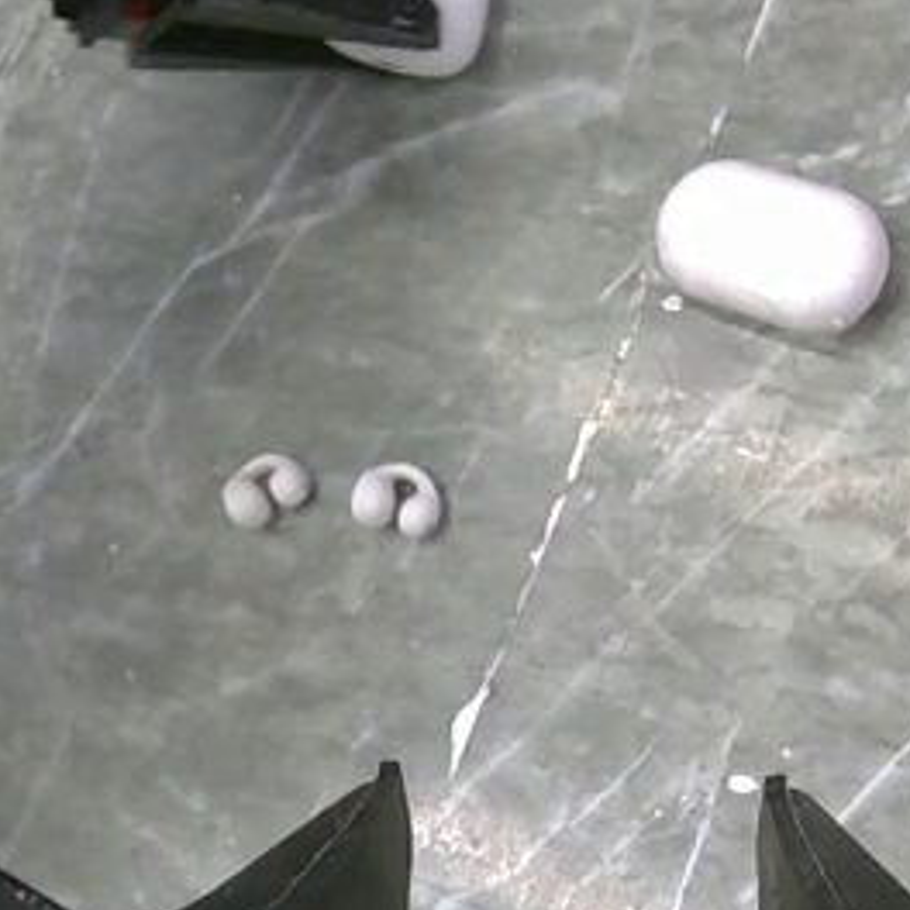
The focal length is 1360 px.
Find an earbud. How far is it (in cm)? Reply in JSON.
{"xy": [398, 498], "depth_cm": 42.3}
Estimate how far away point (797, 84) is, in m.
0.395
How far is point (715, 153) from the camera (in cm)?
40.2
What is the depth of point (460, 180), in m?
0.430
